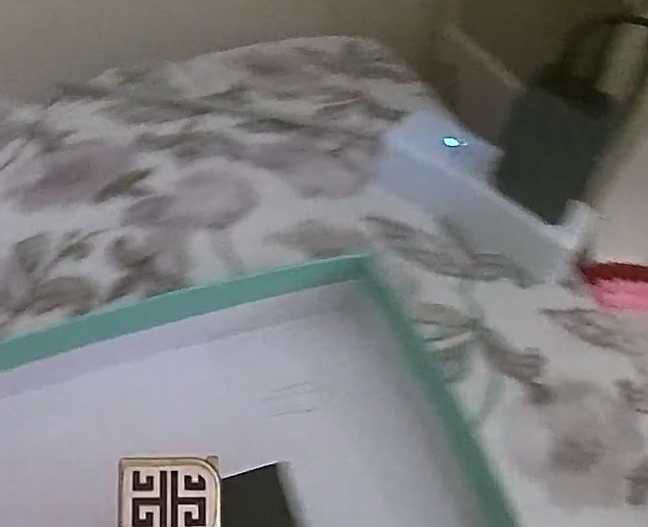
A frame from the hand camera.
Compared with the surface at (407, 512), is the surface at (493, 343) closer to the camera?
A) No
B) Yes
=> A) No
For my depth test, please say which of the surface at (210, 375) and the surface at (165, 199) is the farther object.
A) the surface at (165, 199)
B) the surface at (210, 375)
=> A) the surface at (165, 199)
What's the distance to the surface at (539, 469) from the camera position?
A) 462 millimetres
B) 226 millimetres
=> B) 226 millimetres
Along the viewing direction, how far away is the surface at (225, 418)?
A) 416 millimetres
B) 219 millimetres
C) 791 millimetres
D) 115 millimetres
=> B) 219 millimetres
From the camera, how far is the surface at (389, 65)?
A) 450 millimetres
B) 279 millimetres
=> A) 450 millimetres
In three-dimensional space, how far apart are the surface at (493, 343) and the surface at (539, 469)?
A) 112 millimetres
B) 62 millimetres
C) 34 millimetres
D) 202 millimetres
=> B) 62 millimetres
